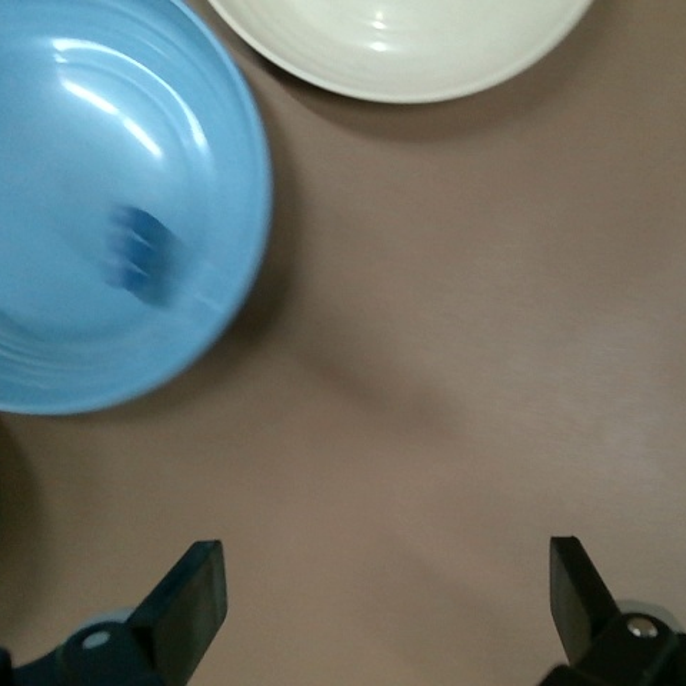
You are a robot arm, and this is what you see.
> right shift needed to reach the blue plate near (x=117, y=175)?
nope
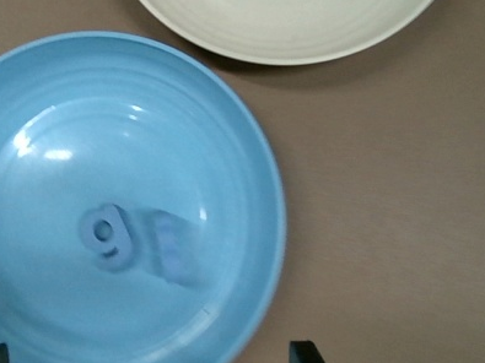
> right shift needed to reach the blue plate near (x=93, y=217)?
nope
